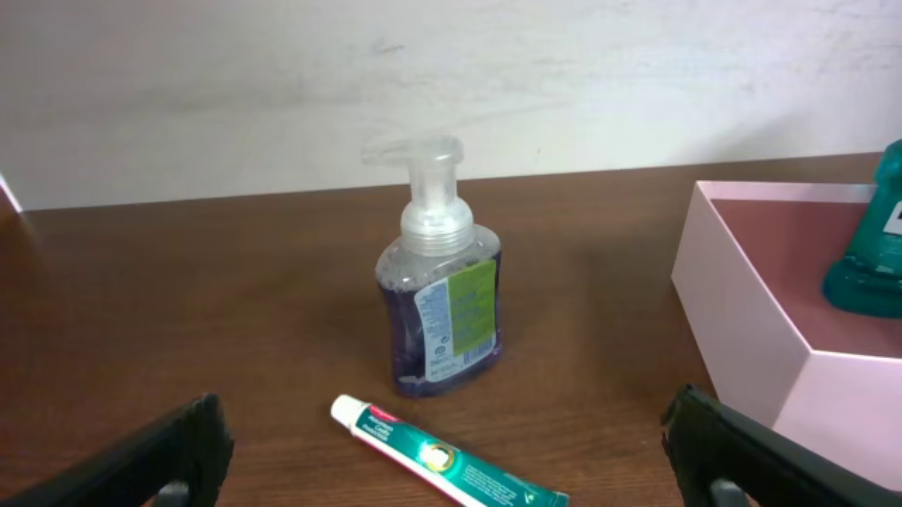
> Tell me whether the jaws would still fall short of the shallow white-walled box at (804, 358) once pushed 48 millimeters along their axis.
yep
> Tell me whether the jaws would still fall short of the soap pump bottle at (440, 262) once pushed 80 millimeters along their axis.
yep
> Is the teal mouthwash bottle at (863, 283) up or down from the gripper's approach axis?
down
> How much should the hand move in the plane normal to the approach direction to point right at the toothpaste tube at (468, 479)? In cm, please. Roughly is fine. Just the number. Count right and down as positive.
1, 14
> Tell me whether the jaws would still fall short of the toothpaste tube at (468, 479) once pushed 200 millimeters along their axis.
nope
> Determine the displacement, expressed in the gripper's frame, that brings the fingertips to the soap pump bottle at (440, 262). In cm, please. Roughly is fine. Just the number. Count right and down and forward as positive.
-1, 4, 16
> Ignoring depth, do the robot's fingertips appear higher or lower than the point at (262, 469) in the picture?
higher
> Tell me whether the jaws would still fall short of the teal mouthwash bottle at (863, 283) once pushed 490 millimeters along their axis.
nope
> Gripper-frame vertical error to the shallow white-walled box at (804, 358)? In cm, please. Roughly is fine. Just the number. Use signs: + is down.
5
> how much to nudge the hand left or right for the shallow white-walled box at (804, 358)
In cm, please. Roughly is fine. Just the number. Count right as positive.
15
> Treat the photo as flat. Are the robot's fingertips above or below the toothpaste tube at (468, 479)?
above
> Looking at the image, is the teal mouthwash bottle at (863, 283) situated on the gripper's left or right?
right
